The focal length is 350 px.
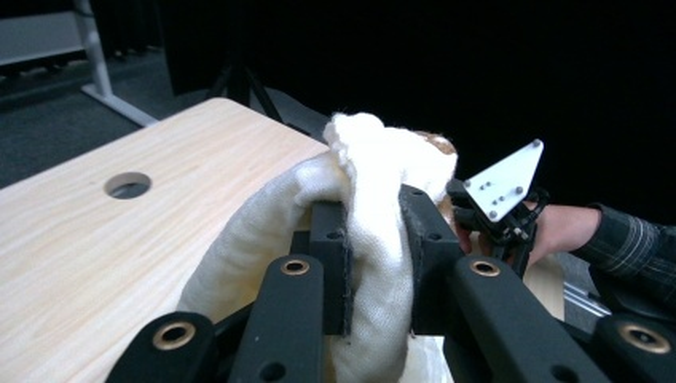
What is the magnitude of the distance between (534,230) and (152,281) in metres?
0.383

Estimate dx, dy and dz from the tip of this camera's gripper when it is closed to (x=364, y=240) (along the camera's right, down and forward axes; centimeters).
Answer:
(-0.3, 0.4, -3.1)

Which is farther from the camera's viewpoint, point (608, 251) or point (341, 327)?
point (608, 251)

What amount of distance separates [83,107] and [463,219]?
182.0 centimetres

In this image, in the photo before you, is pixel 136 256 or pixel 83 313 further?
pixel 136 256

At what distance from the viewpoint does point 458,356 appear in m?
0.072

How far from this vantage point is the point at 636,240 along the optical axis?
37.7 centimetres

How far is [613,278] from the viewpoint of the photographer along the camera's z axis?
0.411 m

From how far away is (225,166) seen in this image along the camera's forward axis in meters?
0.474

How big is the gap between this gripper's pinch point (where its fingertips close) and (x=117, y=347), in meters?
0.281

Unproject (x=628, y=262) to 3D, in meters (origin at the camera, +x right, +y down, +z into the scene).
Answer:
(0.325, 0.079, 0.384)

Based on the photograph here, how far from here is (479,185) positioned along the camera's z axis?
34.4cm

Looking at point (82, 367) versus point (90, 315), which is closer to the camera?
point (82, 367)

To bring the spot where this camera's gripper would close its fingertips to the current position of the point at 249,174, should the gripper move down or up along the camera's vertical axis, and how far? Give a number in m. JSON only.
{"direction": "up", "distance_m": 0.031}

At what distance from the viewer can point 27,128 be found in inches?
55.87

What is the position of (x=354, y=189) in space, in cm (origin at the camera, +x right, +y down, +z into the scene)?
(0.4, -0.1, 9.2)

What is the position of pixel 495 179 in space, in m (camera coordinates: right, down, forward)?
(0.153, -0.012, 0.337)

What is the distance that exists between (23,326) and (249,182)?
25.7 centimetres

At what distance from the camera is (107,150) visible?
45.2 cm

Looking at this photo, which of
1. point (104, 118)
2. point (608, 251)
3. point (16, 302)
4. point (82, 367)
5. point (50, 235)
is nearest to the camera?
point (82, 367)

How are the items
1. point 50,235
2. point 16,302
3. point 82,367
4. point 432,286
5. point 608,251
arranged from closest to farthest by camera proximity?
point 432,286
point 82,367
point 16,302
point 50,235
point 608,251

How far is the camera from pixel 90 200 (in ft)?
1.265

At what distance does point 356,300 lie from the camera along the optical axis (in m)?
0.084

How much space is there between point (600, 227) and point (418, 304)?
411 mm

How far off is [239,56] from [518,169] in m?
1.407

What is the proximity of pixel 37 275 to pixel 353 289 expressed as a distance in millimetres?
362

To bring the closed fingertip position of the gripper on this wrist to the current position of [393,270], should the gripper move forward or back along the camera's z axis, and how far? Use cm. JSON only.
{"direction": "back", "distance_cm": 3.2}
